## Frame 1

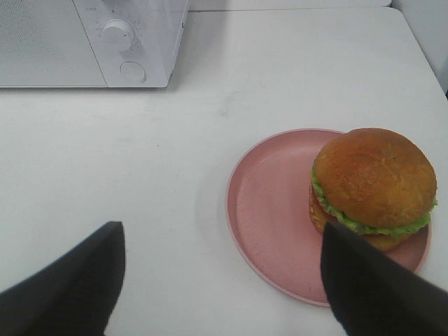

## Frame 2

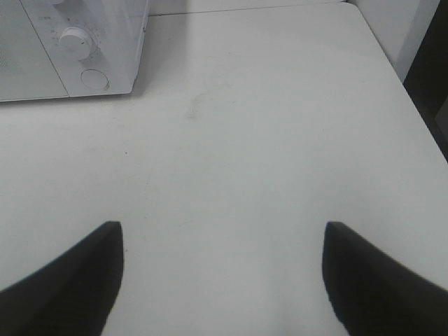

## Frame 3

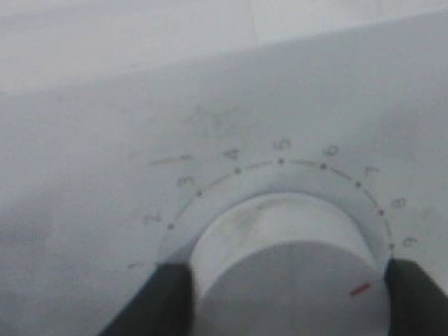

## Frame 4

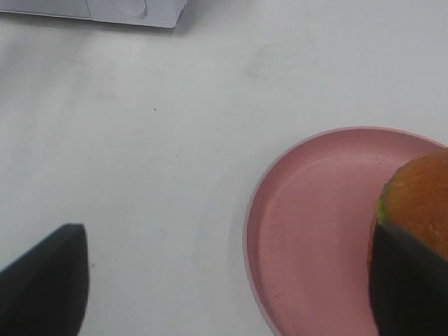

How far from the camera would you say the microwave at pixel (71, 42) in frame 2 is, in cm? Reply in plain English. Judging by eye, the microwave at pixel (71, 42) in frame 2 is 43.2 cm from the camera.
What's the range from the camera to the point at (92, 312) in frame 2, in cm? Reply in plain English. Seen from the camera, the point at (92, 312) in frame 2 lies at a depth of 9.3 cm.
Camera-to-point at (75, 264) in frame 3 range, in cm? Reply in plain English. The depth at the point at (75, 264) in frame 3 is 12.7 cm.
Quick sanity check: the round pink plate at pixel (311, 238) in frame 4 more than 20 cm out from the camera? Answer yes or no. yes
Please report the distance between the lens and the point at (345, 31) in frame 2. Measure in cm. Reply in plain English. In camera coordinates, the point at (345, 31) in frame 2 has a depth of 62.6 cm.
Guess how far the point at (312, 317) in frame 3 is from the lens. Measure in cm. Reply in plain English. The point at (312, 317) in frame 3 is at a depth of 10.9 cm.
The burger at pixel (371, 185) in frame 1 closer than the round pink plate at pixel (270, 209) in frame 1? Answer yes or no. yes
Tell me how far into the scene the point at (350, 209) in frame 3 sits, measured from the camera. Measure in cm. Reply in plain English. The point at (350, 209) in frame 3 lies at roughly 12.5 cm from the camera.
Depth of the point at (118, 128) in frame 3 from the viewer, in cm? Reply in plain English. Along the camera's viewing axis, the point at (118, 128) in frame 3 is 11.7 cm out.
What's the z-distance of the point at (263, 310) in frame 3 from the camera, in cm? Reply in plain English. The point at (263, 310) in frame 3 has a depth from the camera of 10.8 cm.
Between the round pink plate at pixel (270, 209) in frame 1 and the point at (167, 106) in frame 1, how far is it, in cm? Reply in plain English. The 3D distance between the point at (167, 106) in frame 1 and the round pink plate at pixel (270, 209) in frame 1 comes to 22.7 cm.
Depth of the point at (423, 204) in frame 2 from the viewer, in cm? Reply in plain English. Along the camera's viewing axis, the point at (423, 204) in frame 2 is 39.3 cm out.
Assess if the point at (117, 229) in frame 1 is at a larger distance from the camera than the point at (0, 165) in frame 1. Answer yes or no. no
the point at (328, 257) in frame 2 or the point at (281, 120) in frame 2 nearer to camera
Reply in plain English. Of the point at (281, 120) in frame 2 and the point at (328, 257) in frame 2, the one nearer the lens is the point at (328, 257) in frame 2.
